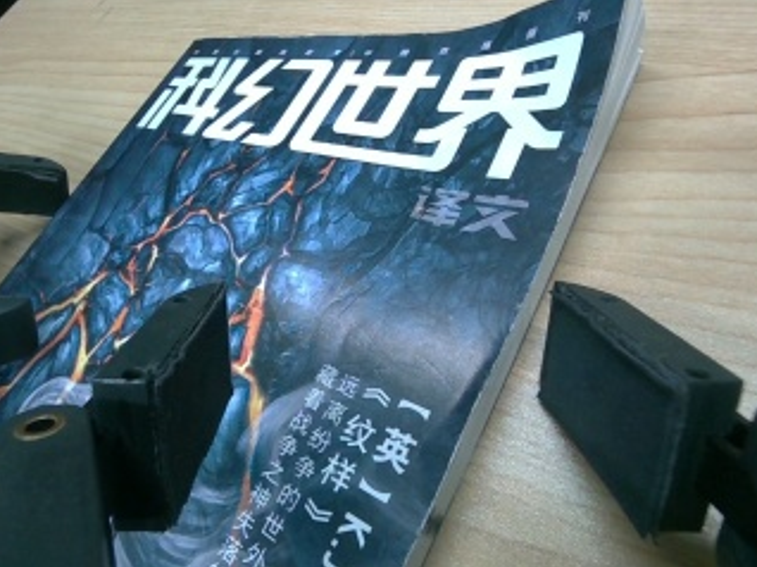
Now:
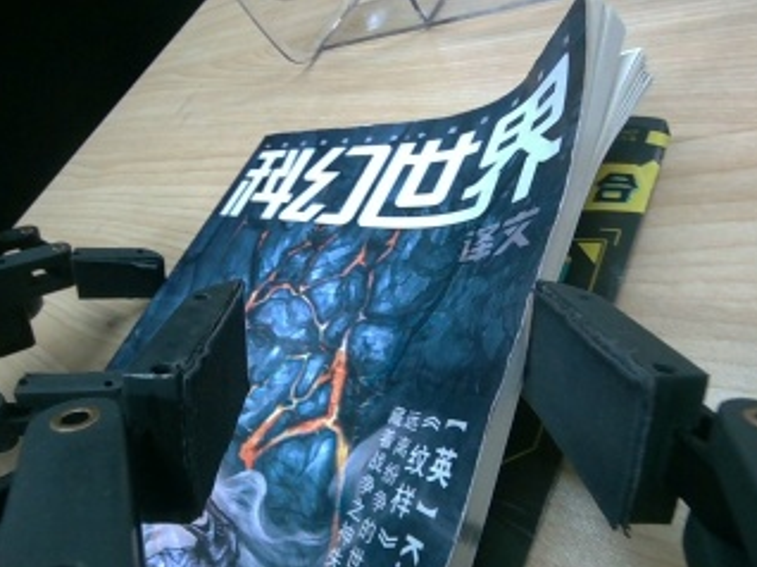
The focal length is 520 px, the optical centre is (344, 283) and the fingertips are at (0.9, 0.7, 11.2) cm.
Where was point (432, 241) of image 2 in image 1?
[374, 181]
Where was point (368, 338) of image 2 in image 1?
[292, 278]
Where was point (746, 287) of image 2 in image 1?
[693, 243]
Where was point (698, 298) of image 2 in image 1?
[644, 252]
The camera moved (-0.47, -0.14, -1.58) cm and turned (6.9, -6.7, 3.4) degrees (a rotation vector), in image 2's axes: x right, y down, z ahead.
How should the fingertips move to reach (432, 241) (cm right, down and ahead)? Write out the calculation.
Same point in image 1: (374, 181)
Lens distortion: small
Without the rotation = (374, 181) rotated by (-6.9, 6.7, -3.4) degrees = (430, 241)
Disparity in x = 430 - 432 = -2 px, too small to triangulate
Depth by eye: about 15.7 cm
Right of the camera = (x - centre x) * depth / focal length = (432 - 344) * 15.7 / 520 = 2.7 cm
Down from the camera = (y - centre y) * depth / focal length = (241 - 283) * 15.7 / 520 = -1.3 cm
Offset = (right, down, depth) - fingertips = (2.7, -1.3, 15.7) - (0.9, 0.7, 11.2) = (1.8, -2.0, 4.5) cm
Between the fingers? no
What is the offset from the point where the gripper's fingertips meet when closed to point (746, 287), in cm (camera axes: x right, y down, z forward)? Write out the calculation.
Same point in image 1: (693, 243)
Lens distortion: small
Without the rotation = (693, 243) rotated by (-6.9, 6.7, -3.4) degrees = (786, 281)
Disparity in x = 786 - 746 = 40 px
Pixels from centre = 786 - 344 = 442 px
Depth = (focal length * move right - pixels from centre * move ahead) / disparity = (520 * (-0.47) - 442 * (-1.58)) / 40 = (-244.4 - (-698.36)) / 40 = 453.96 / 40 = 11.3 cm
Right of the camera: about 8.9 cm
Down from the camera: about 0.1 cm
Offset = (right, down, depth) - fingertips = (8.9, 0.1, 11.3) - (0.9, 0.7, 11.2) = (8.0, -0.6, 0.1) cm
Between the fingers? no
